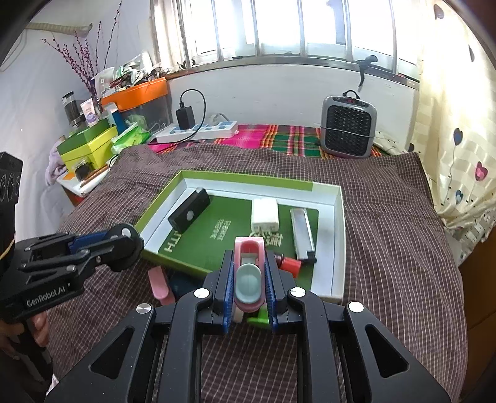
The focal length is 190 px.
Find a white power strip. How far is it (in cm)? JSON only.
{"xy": [201, 133], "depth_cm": 49.0}
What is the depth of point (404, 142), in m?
0.40
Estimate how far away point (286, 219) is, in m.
0.24
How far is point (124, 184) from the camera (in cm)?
34.6
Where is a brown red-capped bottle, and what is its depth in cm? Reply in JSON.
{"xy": [288, 263], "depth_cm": 16.5}
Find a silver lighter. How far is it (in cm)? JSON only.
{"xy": [302, 231], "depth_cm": 21.2}
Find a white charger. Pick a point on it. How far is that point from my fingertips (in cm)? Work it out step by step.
Where the fingertips would meet: pixel (248, 260), depth ~ 12.9 cm
White charger: pixel (264, 214), depth ~ 22.4 cm
Forward = object depth - fingertip depth = 22.4 - 12.9 = 9.5 cm
Right of the fingertips ~ 2.0 cm
Down from the fingertips ~ -2.9 cm
Straight-line distance = sqrt(forward**2 + right**2 + down**2) = sqrt(9.5**2 + 2.0**2 + (-2.9)**2) = 10.1 cm
